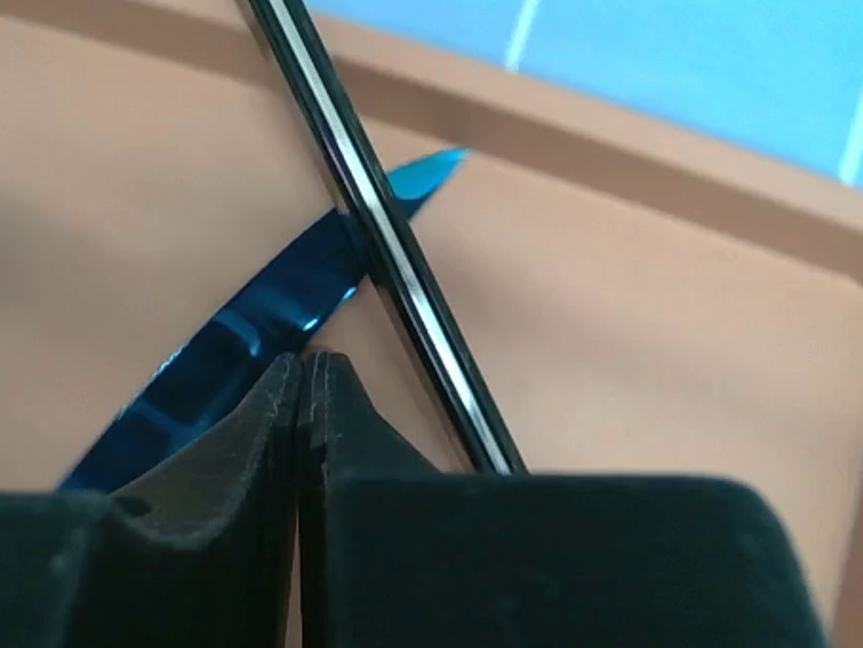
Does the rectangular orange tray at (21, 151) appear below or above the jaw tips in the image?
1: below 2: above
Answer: 2
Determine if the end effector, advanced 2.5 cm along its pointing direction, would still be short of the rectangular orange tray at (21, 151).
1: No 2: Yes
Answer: 2
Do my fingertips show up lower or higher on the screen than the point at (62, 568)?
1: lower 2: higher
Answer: 2
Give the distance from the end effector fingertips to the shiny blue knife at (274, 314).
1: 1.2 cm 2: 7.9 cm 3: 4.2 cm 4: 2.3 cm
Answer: 1
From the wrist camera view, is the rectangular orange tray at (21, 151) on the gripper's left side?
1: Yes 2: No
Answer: 1
